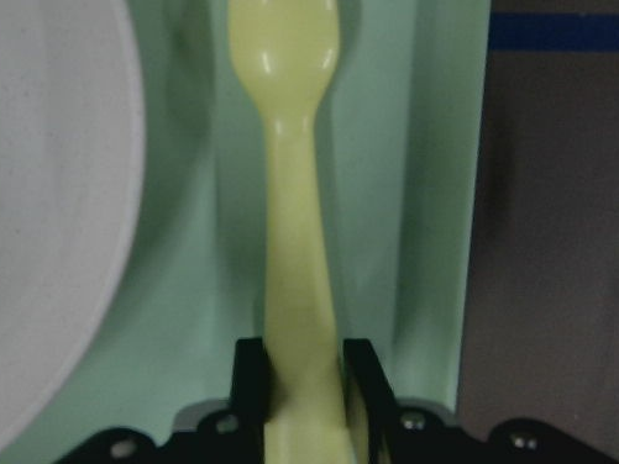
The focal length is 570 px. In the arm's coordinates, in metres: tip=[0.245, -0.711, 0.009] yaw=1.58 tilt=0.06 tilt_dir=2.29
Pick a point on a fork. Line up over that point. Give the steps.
Fork: at (283, 69)
Going straight down, the gripper lands at: (303, 375)
Offset right in the picture ≈ -0.005 m
Offset up in the picture ≈ 0.083 m
Picture right, in the arm's axes = (cos(yaw), sin(yaw)) = (cos(1.58), sin(1.58)) = (-0.009, 1.000)
Picture up, in the arm's axes = (-sin(yaw), cos(yaw)) = (-1.000, -0.009)
Move = offset right × picture right + offset up × picture up = -0.005 × (-0.009, 1.000) + 0.083 × (-1.000, -0.009) = (-0.083, -0.006) m
Target = tip + move = (0.245, -0.711) + (-0.083, -0.006) = (0.162, -0.717) m
Distance to move = √((-0.083)² + (-0.006)²) = 0.083 m
Lined up already (within 0.02 m)? 0.083 ≥ 0.02, so no
